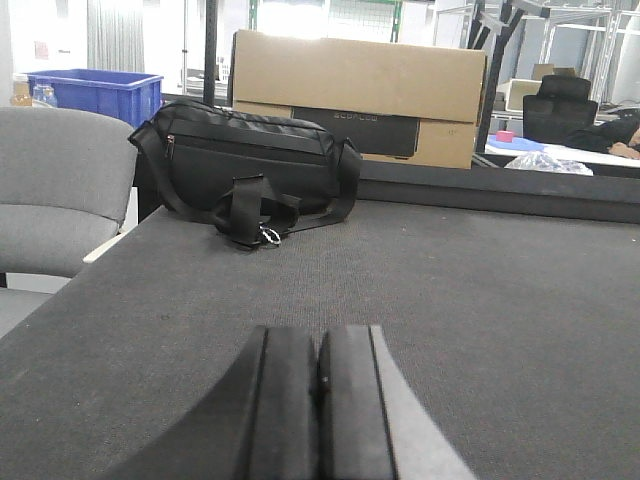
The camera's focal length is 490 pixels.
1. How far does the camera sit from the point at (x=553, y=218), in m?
The point at (x=553, y=218) sits about 0.912 m away.
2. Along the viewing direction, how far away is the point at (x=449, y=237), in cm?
Around 75.7 cm.
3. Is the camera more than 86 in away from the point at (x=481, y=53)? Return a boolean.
false
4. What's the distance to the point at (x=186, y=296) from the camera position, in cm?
About 50.3 cm from the camera.
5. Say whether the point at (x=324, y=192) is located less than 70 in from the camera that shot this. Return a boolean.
true
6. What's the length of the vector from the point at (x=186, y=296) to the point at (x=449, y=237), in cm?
Just about 42.7 cm.
